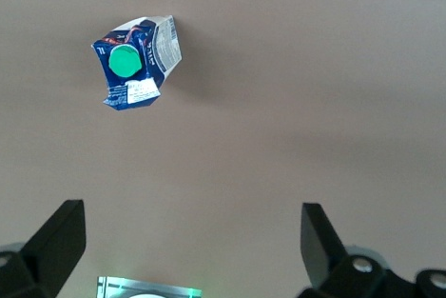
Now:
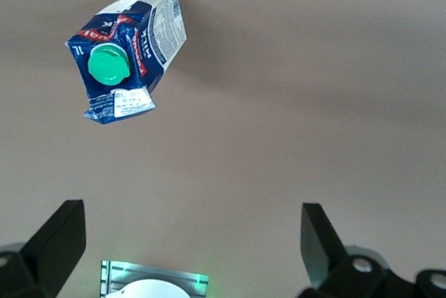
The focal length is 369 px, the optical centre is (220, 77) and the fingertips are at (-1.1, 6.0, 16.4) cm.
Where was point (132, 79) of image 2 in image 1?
[143, 71]
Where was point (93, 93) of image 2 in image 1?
[112, 83]
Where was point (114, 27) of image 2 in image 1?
[129, 34]
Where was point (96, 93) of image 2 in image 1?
[114, 84]
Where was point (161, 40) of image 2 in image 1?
[162, 54]
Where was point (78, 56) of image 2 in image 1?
[101, 55]
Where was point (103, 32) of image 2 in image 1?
[118, 40]
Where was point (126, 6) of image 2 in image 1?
[136, 23]
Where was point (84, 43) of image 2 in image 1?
[105, 45]
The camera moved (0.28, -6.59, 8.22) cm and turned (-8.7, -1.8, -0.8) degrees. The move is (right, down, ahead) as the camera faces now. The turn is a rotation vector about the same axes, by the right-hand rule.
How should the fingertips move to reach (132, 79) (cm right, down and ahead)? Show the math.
In image 1: (143, 71)
Lens distortion: small
Without the rotation = (143, 71) rotated by (8.7, 1.8, 0.8) degrees = (155, 14)
Shift in y = 14 - 79 = -65 px
Pixels from centre = 14 - 77 = -63 px
Depth = (focal length · move down - pixels from centre · move ahead) / shift = (369 · (-6.59) - (-63) · 8.22) / (-65) = (-2431.71 - (-517.86)) / (-65) = -1913.85 / (-65) = 29.4 cm
Right of the camera = (x - centre x) · depth / focal length = (132 - 220) · 29.4 / 369 = -7.0 cm
Down from the camera = (y - centre y) · depth / focal length = (79 - 77) · 29.4 / 369 = 0.2 cm
Offset = (right, down, depth) - fingertips = (-7.0, 0.2, 29.4) - (-1.1, 6.0, 16.4) = (-5.9, -5.8, 13.0) cm
Between the fingers? no
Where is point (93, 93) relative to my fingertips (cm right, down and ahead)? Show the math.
In image 1: (112, 83)
Lens distortion: small
Without the rotation = (112, 83) rotated by (8.7, 1.8, 0.8) degrees = (124, 25)
Shift in y = 25 - 93 = -68 px
Pixels from centre = 25 - 77 = -52 px
Depth = (focal length · move down - pixels from centre · move ahead) / shift = (369 · (-6.59) - (-52) · 8.22) / (-68) = (-2431.71 - (-427.44)) / (-68) = -2004.27 / (-68) = 29.5 cm
Right of the camera = (x - centre x) · depth / focal length = (93 - 220) · 29.5 / 369 = -10.2 cm
Down from the camera = (y - centre y) · depth / focal length = (93 - 77) · 29.5 / 369 = 1.3 cm
Offset = (right, down, depth) - fingertips = (-10.2, 1.3, 29.5) - (-1.1, 6.0, 16.4) = (-9.1, -4.7, 13.1) cm
Between the fingers? no
